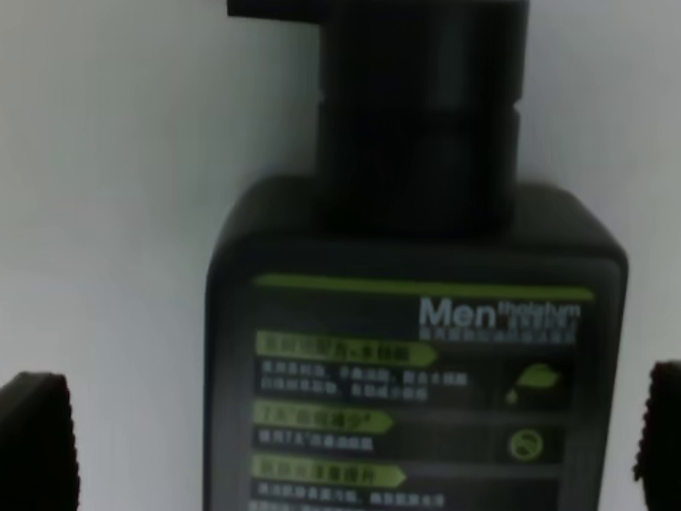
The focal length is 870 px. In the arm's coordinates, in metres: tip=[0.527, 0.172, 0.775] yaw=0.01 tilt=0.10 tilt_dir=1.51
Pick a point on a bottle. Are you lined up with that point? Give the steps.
Bottle: pixel (414, 379)
Spot straight below the gripper: (356, 360)
Error right in the picture ≈ 0.008 m
Error up in the picture ≈ -0.003 m
Picture right, in the arm's axes = (cos(yaw), sin(yaw)) = (cos(0.01), sin(0.01)) = (1.000, 0.010)
Picture up, in the arm's axes = (-sin(yaw), cos(yaw)) = (-0.010, 1.000)
Move = error right × picture right + error up × picture up = 0.008 × (1.000, 0.010) + (-0.003) × (-0.010, 1.000) = (0.008, -0.003) m
Goal = tip + move = (0.527, 0.172) + (0.008, -0.003) = (0.535, 0.169) m
Distance to move = √(0.008² + (-0.003)²) = 0.009 m
Lined up (within 0.02 m)? 0.009 < 0.02, so yes
